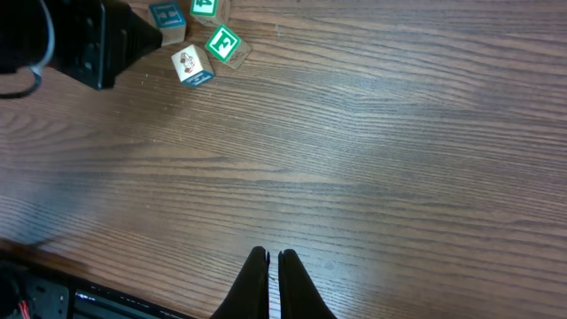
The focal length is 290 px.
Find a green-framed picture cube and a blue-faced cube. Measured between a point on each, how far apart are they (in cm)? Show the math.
Green-framed picture cube: pixel (227, 47), depth ≈ 29.2 cm
Blue-faced cube: pixel (191, 63), depth ≈ 30.2 cm
Offset in the image plane ≈ 4.1 cm
Depth offset = 30.2 − 29.2 = 1.0 cm
Distance = √(offset in the image plane² + depth offset²) = √(4.1² + 1.0²) = 4.2 cm
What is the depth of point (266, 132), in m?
0.32
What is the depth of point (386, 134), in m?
0.29
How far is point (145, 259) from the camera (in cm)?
36.5
